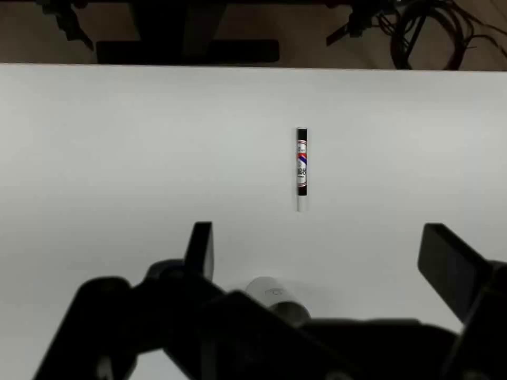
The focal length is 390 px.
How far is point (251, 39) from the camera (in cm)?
135.2
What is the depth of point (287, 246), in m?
0.691
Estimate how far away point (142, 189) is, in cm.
62.8
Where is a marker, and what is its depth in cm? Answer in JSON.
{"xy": [301, 132], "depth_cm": 66.9}
